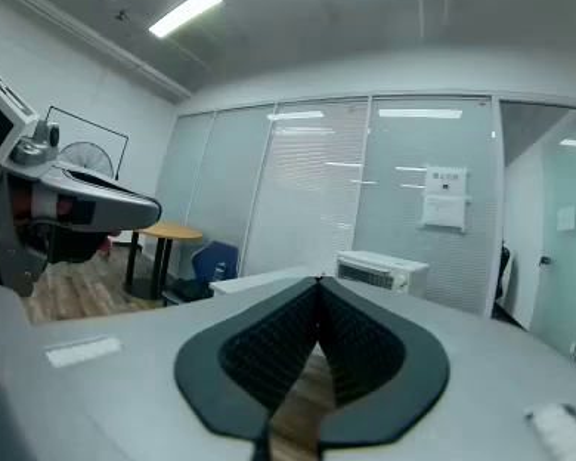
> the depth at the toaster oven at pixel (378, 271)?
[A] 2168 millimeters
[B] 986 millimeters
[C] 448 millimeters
B
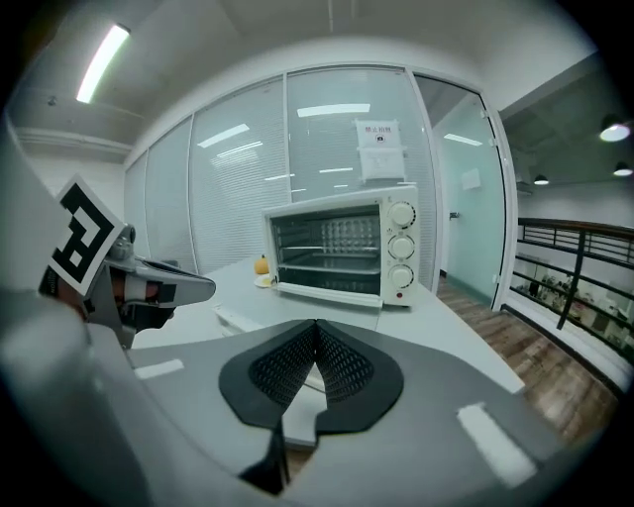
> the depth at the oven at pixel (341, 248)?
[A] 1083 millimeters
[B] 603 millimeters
B
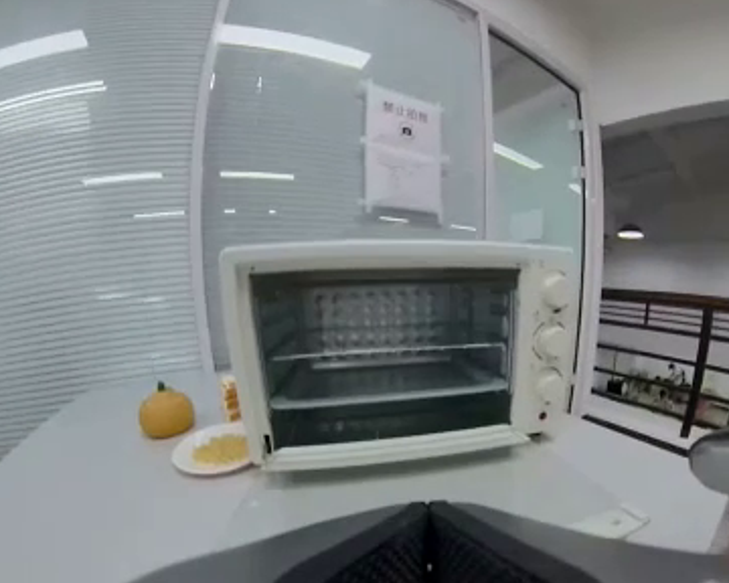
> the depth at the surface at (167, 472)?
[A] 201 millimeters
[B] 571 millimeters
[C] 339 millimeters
C
